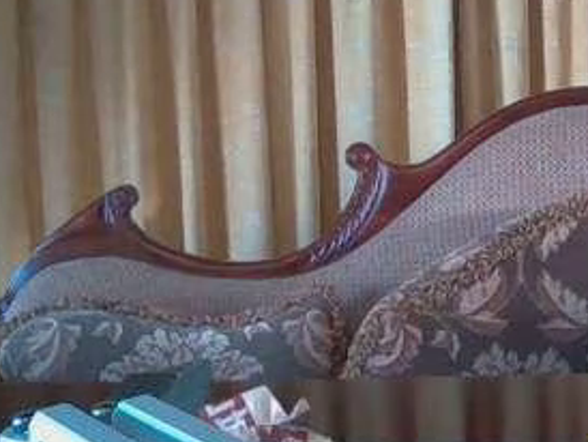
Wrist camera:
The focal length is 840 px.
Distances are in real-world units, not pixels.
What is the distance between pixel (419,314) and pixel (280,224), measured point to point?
92.5 cm
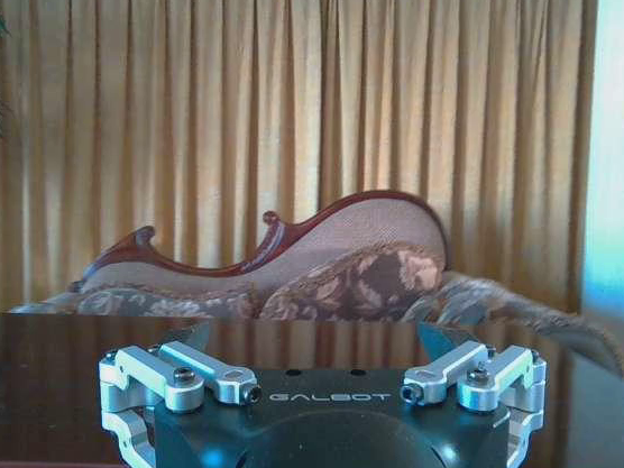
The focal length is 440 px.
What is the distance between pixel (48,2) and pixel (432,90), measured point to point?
222.3 cm
